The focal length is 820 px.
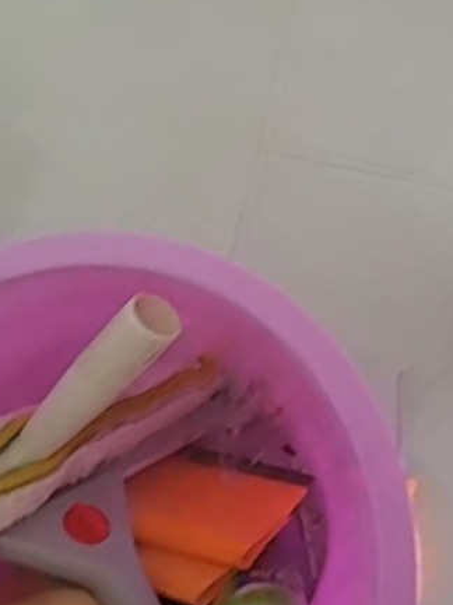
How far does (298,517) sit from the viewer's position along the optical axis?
0.643 metres

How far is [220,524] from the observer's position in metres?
0.555

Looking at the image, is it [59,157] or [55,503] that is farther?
[59,157]

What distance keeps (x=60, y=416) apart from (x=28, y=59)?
636 millimetres

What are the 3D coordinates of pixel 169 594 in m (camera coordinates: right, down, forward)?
(-0.031, 0.167, 0.519)

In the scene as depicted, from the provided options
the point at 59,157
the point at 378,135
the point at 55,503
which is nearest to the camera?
the point at 55,503

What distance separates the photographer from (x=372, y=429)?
39.3 cm

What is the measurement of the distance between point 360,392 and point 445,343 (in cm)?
38.2

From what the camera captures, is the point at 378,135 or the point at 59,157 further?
the point at 59,157

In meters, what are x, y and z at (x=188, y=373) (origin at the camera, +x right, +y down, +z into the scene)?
(-0.026, 0.048, 0.601)

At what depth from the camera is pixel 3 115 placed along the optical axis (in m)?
0.969

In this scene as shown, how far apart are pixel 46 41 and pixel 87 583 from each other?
0.689 metres

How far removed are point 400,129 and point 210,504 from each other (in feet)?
1.168

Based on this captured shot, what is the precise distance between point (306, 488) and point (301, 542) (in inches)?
1.51

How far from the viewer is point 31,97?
97.7cm

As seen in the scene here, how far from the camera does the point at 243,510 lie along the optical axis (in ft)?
1.879

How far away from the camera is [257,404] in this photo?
2.063ft

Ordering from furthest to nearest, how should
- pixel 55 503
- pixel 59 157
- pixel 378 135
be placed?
pixel 59 157
pixel 378 135
pixel 55 503

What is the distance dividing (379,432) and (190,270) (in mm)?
118

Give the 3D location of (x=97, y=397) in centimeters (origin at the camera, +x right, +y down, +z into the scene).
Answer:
(-6.5, 4.7, 44.7)

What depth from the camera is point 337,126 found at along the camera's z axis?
73.9cm

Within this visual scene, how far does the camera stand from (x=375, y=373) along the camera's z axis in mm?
799
